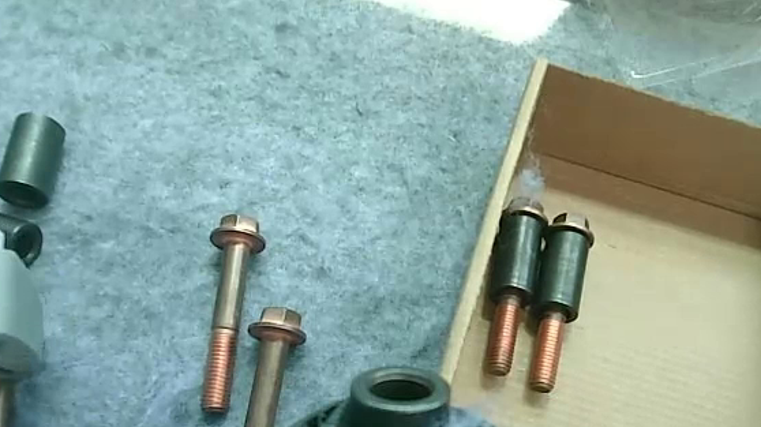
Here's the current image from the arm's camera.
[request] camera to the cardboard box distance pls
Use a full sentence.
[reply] Along the camera's viewing axis, the cardboard box is 23.8cm out.
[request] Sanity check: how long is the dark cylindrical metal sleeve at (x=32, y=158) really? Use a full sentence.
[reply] In the real world, the longest dimension of the dark cylindrical metal sleeve at (x=32, y=158) is about 3.7cm.
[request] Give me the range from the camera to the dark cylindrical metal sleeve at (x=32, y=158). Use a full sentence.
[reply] From the lens, the dark cylindrical metal sleeve at (x=32, y=158) is about 23.6cm away.
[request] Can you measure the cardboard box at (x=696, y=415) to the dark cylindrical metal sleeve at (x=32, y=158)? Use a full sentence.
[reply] The actual distance between the cardboard box at (x=696, y=415) and the dark cylindrical metal sleeve at (x=32, y=158) is close to 27.3cm.
